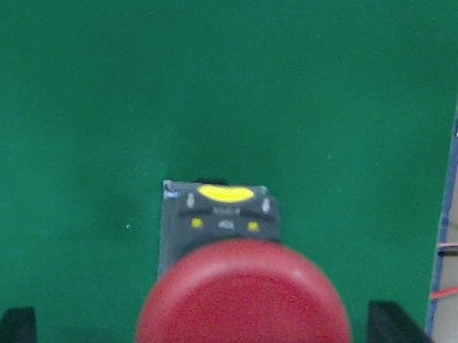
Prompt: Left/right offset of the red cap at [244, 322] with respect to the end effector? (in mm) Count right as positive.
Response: +9

